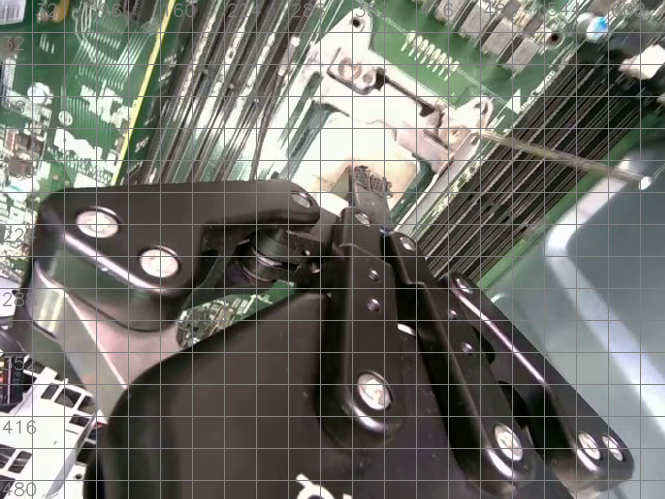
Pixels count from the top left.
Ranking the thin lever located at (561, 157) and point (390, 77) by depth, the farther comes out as point (390, 77).
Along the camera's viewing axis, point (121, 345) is 68 mm out.
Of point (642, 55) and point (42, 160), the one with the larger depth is point (42, 160).
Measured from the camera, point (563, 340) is 155 mm away.
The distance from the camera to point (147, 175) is 172 mm.
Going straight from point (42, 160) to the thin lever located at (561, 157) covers 197 mm.
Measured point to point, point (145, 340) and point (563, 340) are 148 mm apart.
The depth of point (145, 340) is 71 mm.
